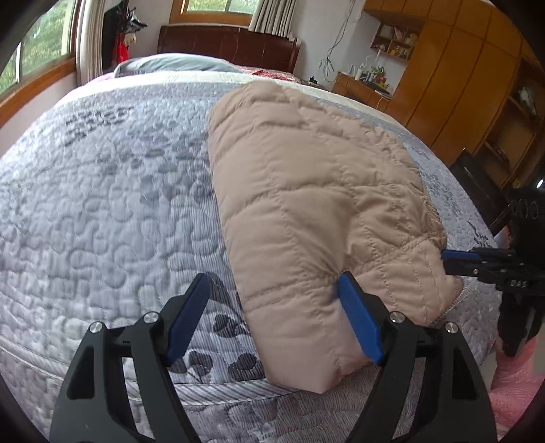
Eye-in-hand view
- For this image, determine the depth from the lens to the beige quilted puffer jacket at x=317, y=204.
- Roughly 12.5 centimetres
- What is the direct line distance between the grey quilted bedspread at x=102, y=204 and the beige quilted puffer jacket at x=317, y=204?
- Roughly 20.9 centimetres
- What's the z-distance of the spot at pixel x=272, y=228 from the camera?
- Roughly 12.0 centimetres
